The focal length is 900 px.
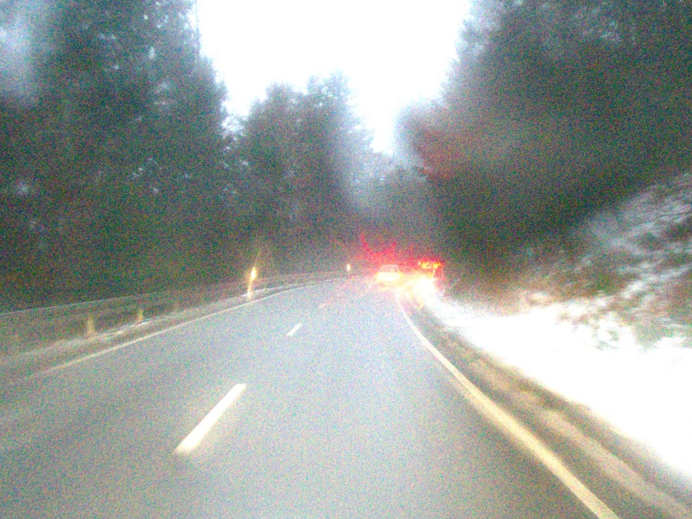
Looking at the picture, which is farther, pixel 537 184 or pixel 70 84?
pixel 537 184

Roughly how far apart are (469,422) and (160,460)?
3.31m

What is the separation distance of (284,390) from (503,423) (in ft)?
10.9

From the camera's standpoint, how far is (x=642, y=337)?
52.5 feet

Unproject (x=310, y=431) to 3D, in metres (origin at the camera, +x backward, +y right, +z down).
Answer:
(-8.39, -0.33, 1.52)

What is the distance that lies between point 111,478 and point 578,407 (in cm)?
497

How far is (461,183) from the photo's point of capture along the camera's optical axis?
53910 mm

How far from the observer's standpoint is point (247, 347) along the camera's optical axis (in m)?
17.3

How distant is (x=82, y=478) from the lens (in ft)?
21.0

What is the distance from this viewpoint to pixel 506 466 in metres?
6.93

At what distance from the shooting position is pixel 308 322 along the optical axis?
2501cm

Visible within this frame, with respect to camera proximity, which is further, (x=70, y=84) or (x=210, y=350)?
(x=70, y=84)

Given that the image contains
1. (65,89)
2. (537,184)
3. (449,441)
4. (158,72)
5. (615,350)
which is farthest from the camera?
(158,72)

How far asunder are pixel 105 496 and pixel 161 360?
9.07 m

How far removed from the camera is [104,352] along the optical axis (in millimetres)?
15538

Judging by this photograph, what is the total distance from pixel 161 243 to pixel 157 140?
18429 mm

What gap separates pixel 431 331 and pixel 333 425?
13.7 m

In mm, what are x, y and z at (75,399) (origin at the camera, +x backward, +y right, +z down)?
(-10206, -3039, 1505)

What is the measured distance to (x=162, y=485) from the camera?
646 cm

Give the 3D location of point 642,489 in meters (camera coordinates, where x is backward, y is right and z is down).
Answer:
(-6.57, 2.17, 1.60)

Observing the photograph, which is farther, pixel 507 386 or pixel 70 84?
pixel 70 84

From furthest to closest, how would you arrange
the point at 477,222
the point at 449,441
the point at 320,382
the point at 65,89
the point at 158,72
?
the point at 158,72 > the point at 477,222 > the point at 65,89 > the point at 320,382 > the point at 449,441

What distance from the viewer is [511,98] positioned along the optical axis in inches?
1270
